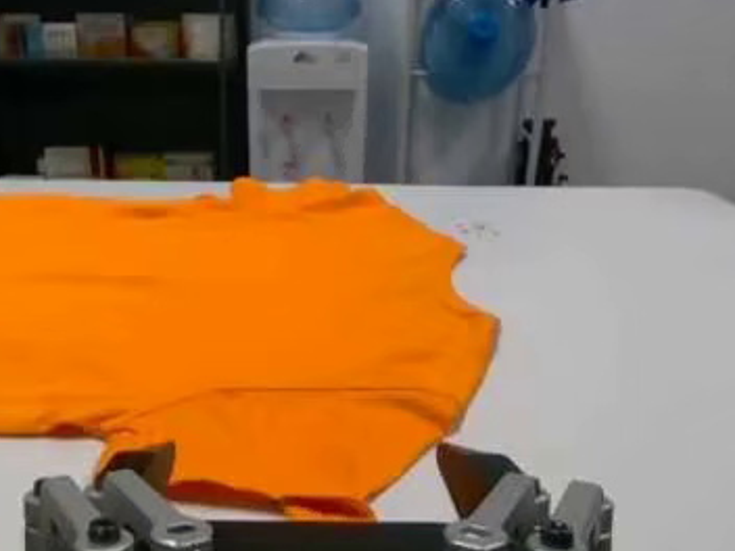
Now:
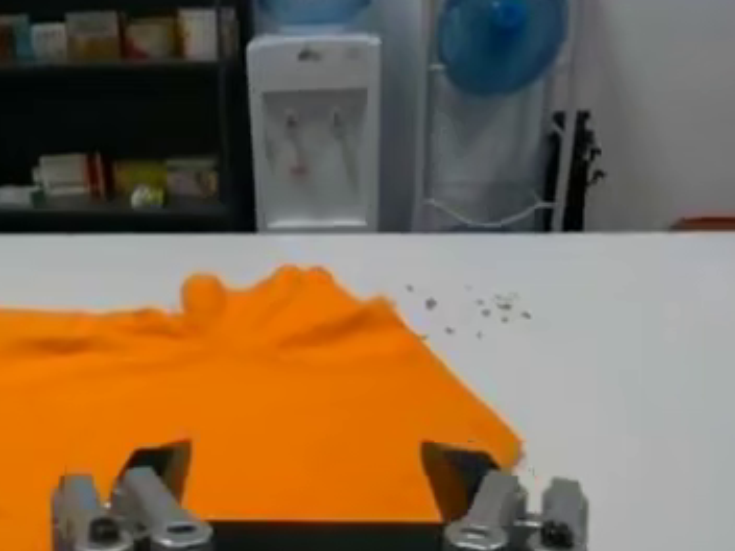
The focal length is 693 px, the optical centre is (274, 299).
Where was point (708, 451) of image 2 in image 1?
[623, 306]
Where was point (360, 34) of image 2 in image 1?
[350, 41]
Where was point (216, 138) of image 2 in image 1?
[215, 134]
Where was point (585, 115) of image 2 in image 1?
[551, 123]
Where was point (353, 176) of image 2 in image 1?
[341, 170]
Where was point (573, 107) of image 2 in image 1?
[540, 115]
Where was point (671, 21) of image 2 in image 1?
[628, 41]
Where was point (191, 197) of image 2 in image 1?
hidden
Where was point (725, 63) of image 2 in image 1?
[676, 81]
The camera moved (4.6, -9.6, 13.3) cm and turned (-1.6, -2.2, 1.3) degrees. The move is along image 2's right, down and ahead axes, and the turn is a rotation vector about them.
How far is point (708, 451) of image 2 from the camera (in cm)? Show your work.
Same point in image 1: (623, 306)
Lens distortion: small
Corrected for the turn = (623, 306) rotated by (1.6, 2.2, -1.3) degrees = (657, 278)
Disparity in y = 278 − 451 = -173 px
Pixels from centre = 278 − 299 = -21 px
Depth = (focal length × move down − pixels from centre × move ahead) ÷ disparity = (693 × (-9.6) − (-21) × 13.3) ÷ (-173) = (-6652.8 − (-279.3)) ÷ (-173) = -6373.5 ÷ (-173) = 36.8 cm
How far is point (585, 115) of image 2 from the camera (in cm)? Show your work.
Same point in image 1: (551, 123)
Lens distortion: small
Corrected for the turn = (551, 123) rotated by (1.6, 2.2, -1.3) degrees = (580, 92)
Disparity in y = 92 − 115 = -23 px
Pixels from centre = 92 − 299 = -207 px
Depth = (focal length × move down − pixels from centre × move ahead) ÷ disparity = (693 × (-9.6) − (-207) × 13.3) ÷ (-23) = (-6652.8 − (-2753.1)) ÷ (-23) = -3899.7 ÷ (-23) = 169.6 cm
